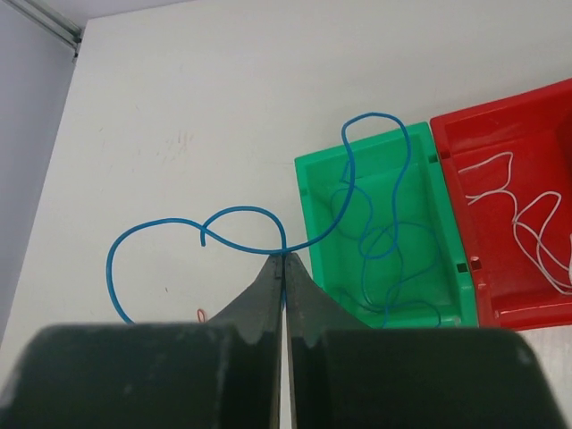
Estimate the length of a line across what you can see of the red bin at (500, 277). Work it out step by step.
True size: about 17.8 cm
Opposite edges: (500, 100), (555, 324)
Size in pixels = sqrt((555 - 500)^2 + (324 - 100)^2) = 231 px
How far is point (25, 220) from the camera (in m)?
0.62
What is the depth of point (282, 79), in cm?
44.0
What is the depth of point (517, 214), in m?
0.32
